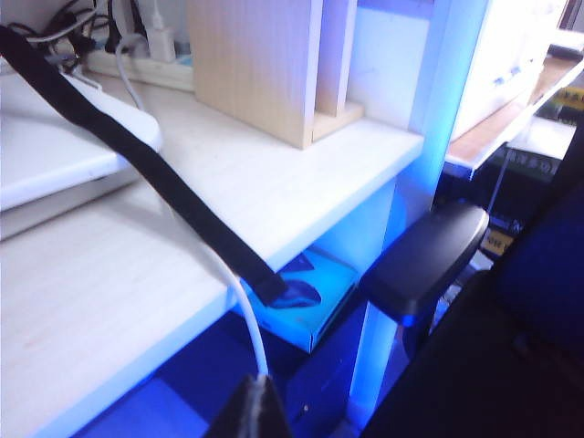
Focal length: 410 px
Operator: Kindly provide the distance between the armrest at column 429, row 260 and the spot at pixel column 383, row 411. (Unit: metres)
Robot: 0.200 metres
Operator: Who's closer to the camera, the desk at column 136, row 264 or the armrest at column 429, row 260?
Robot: The desk
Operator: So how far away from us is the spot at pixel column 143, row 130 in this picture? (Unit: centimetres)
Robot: 36.6 centimetres
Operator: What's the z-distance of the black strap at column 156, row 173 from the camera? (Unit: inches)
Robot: 13.2 inches
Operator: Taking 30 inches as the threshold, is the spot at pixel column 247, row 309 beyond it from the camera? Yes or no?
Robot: No
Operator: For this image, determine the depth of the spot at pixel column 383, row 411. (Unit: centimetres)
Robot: 51.3 centimetres
